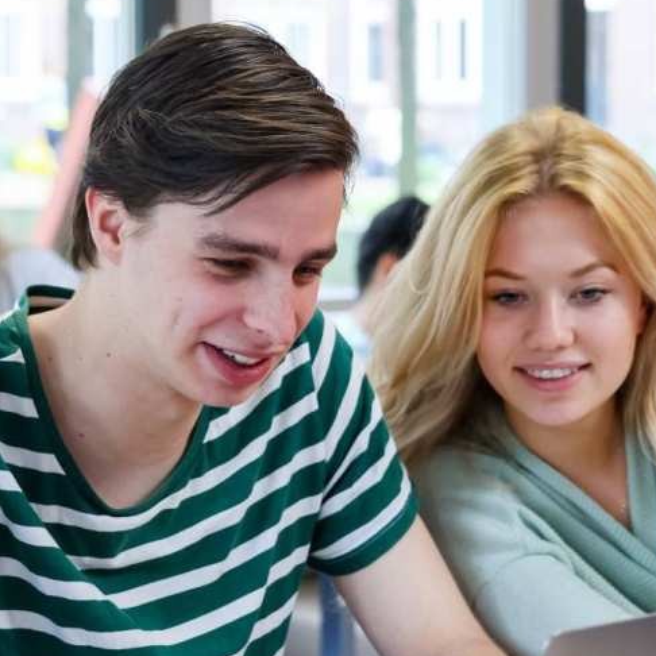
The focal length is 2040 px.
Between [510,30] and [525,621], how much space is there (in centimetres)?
324

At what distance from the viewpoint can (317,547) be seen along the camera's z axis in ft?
6.09

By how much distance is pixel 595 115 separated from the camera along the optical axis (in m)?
5.23

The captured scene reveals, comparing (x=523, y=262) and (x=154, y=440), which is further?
(x=523, y=262)

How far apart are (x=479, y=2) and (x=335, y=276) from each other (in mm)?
818

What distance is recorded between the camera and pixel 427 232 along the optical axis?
2.09 m

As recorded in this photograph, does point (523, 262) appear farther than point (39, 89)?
No

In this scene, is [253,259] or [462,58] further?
[462,58]

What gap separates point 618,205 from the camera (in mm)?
2044

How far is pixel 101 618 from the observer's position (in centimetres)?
160

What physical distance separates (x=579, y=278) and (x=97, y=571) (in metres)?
0.66

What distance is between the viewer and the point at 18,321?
1.65 m

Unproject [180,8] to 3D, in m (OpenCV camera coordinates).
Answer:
(-0.32, -0.69, 4.37)

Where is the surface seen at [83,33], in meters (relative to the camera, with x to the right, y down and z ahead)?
(-0.52, -0.62, 4.30)

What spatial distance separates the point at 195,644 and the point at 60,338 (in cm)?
28

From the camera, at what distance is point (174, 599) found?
1667 mm

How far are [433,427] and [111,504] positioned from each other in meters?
0.57

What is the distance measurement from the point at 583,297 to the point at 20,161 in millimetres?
2394

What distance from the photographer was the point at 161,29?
14.2 ft

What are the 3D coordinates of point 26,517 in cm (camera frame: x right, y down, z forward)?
(-23, 14, 157)

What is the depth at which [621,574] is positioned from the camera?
2.12 meters

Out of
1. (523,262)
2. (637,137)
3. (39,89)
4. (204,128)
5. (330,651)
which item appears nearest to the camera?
(204,128)

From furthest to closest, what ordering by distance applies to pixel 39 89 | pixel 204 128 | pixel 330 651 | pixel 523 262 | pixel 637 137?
pixel 637 137 → pixel 39 89 → pixel 330 651 → pixel 523 262 → pixel 204 128
